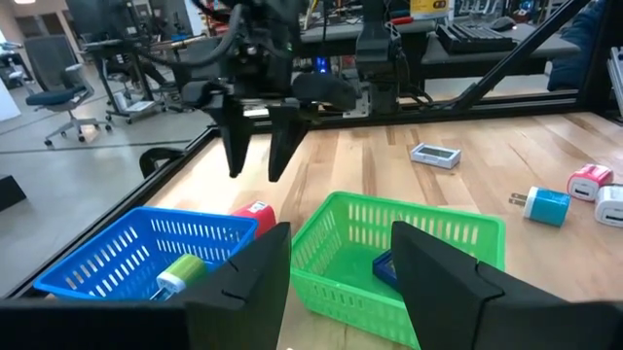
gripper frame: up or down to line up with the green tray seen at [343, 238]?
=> Down.
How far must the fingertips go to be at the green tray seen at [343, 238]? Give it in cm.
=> 21.3 centimeters.
